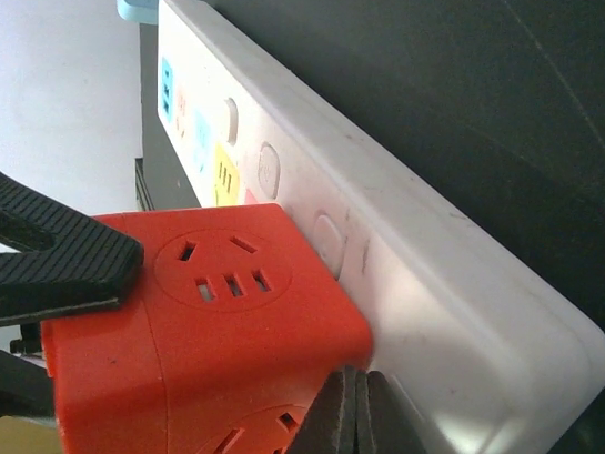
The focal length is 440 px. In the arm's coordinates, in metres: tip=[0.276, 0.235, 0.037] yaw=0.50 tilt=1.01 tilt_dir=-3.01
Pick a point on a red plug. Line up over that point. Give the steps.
Red plug: pixel (204, 330)
Going straight down, the gripper lands at: (356, 393)
Gap right in the picture ≈ -0.005 m
Gap up in the picture ≈ 0.019 m
Picture right, in the arm's axes = (cos(yaw), sin(yaw)) = (cos(0.50), sin(0.50)) = (0.878, 0.479)
Picture up, in the arm's axes = (-sin(yaw), cos(yaw)) = (-0.479, 0.878)
Move = gap right × picture right + gap up × picture up = -0.005 × (0.878, 0.479) + 0.019 × (-0.479, 0.878) = (-0.013, 0.014) m
Target = tip + move = (0.276, 0.235) + (-0.013, 0.014) = (0.263, 0.249) m
Length of the move = √((-0.013)² + 0.014²) = 0.019 m
Lined up before the move (within 0.02 m)? 0.019 < 0.02, so yes
